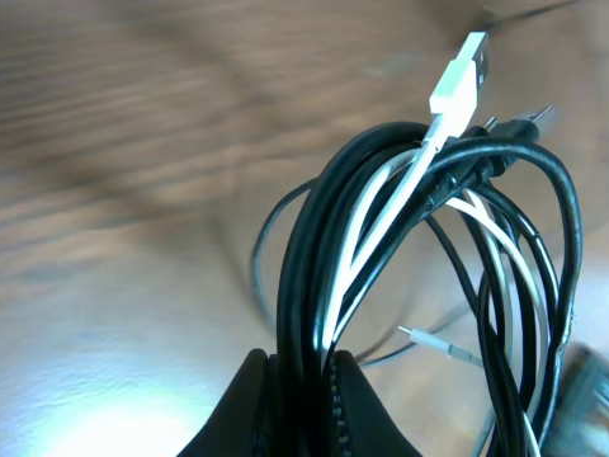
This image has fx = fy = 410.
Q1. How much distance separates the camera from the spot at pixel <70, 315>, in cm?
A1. About 22.7cm from the camera.

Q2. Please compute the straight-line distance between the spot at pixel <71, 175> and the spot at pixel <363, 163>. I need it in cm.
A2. Approximately 20.0cm.

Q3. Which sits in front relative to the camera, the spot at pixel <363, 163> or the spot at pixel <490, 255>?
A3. The spot at pixel <363, 163>.

